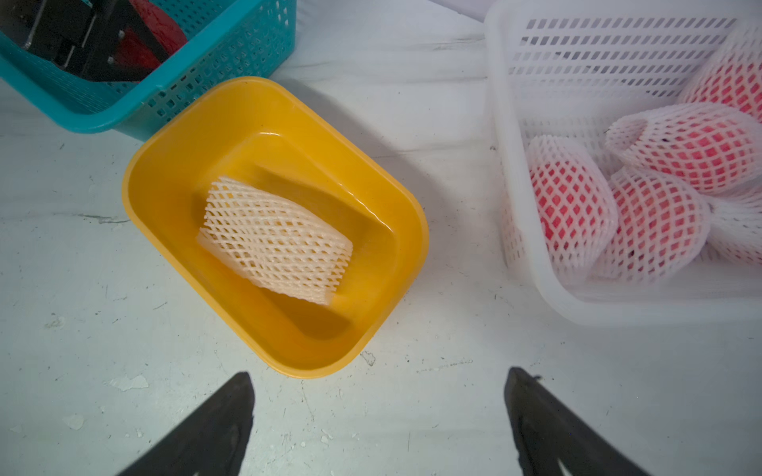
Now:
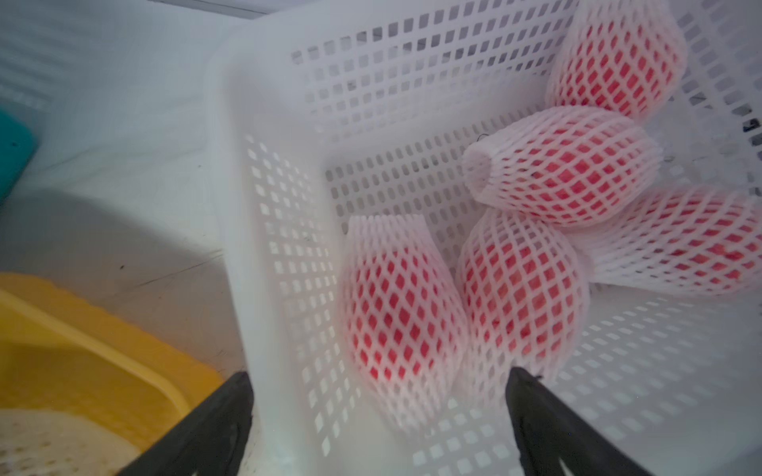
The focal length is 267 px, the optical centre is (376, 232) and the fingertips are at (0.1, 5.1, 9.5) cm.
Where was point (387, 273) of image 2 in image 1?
[559, 173]
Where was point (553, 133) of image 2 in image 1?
[697, 113]
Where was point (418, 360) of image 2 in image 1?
[577, 227]
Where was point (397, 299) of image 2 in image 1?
[565, 188]
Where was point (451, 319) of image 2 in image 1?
[605, 209]
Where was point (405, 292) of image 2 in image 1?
[572, 184]
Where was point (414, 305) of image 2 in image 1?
[578, 193]
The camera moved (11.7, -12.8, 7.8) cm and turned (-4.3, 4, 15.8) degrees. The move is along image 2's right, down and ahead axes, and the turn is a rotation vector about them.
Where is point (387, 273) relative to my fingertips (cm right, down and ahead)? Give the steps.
Match in image 1: (559, 173)
Lens distortion: small
Without the rotation = (559, 173) rotated by (4.3, -4, -15.8) degrees = (512, 110)
Disparity in y = 110 − 273 = -163 px
Pixels from centre = 110 − 232 = -122 px
Depth = (focal length × move down − pixels from centre × move ahead) ÷ disparity = (267 × (-12.8) − (-122) × 7.8) ÷ (-163) = (-3417.6 − (-951.6)) ÷ (-163) = -2466 ÷ (-163) = 15.1 cm
Right of the camera = (x − centre x) × depth ÷ focal length = (387 − 376) × 15.1 ÷ 267 = 0.6 cm
Down from the camera = (y − centre y) × depth ÷ focal length = (273 − 232) × 15.1 ÷ 267 = 2.3 cm
From the fingertips = (right, down, depth) − fingertips = (0.6, 2.3, 15.1) − (0.1, 5.1, 9.5) = (0.5, -2.8, 5.6) cm
Is that point where the fingertips would close? no
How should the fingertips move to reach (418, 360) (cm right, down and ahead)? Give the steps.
Match in image 1: (577, 227)
Lens distortion: small
Without the rotation = (577, 227) rotated by (4.3, -4, -15.8) degrees = (540, 158)
Disparity in y = 158 − 360 = -202 px
Pixels from centre = 158 − 232 = -74 px
Depth = (focal length × move down − pixels from centre × move ahead) ÷ disparity = (267 × (-12.8) − (-74) × 7.8) ÷ (-202) = (-3417.6 − (-577.2)) ÷ (-202) = -2840.4 ÷ (-202) = 14.1 cm
Right of the camera ≈ 2.2 cm
Down from the camera ≈ 6.3 cm
From the fingertips = (right, down, depth) − fingertips = (2.2, 6.3, 14.1) − (0.1, 5.1, 9.5) = (2.1, 1.2, 4.6) cm
Is that point where the fingertips would close? no
